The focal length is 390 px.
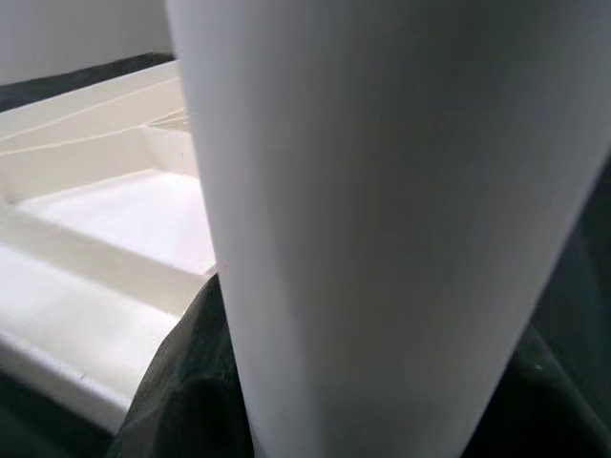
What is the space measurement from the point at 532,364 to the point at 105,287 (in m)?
0.173

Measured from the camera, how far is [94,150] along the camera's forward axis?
0.904ft

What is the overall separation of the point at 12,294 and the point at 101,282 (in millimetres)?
36

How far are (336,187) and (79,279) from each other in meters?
0.179

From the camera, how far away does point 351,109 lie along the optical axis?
0.042m

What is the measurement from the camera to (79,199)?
254 millimetres

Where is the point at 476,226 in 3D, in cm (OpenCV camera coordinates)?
(2.2, 0.0, 4.8)

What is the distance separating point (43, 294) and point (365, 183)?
0.183 meters

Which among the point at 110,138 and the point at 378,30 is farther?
the point at 110,138

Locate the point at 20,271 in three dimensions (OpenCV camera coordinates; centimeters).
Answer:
(-13.8, 2.3, 18.5)

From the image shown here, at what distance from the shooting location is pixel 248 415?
62mm

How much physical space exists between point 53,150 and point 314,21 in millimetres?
288

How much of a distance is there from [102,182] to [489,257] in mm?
282

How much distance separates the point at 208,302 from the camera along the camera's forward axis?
68mm

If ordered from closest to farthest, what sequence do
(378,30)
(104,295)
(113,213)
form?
(378,30) → (104,295) → (113,213)

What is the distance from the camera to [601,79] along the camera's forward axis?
4.3cm

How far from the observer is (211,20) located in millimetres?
42

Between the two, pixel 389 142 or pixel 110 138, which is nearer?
pixel 389 142

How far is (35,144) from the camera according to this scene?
28.3 centimetres

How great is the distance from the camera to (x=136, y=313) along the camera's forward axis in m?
0.162

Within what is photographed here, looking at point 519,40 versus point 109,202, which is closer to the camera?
point 519,40

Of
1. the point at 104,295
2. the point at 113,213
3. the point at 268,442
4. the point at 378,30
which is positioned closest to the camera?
the point at 378,30

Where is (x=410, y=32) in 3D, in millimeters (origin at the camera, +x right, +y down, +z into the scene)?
(10, -19, 38)
